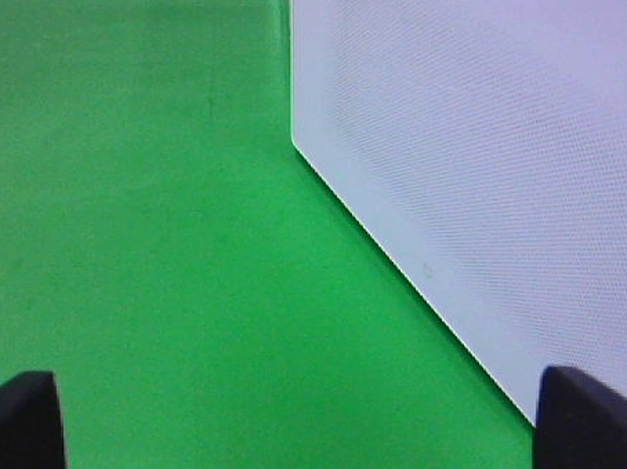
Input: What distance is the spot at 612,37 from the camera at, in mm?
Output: The spot at 612,37 is at a depth of 216 mm.
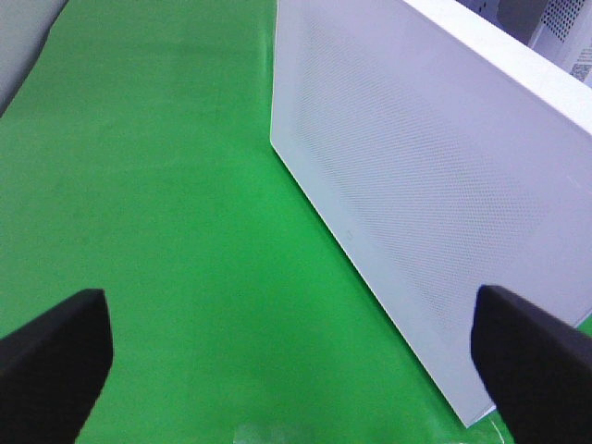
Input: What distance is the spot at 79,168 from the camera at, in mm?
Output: The spot at 79,168 is at a depth of 477 mm.
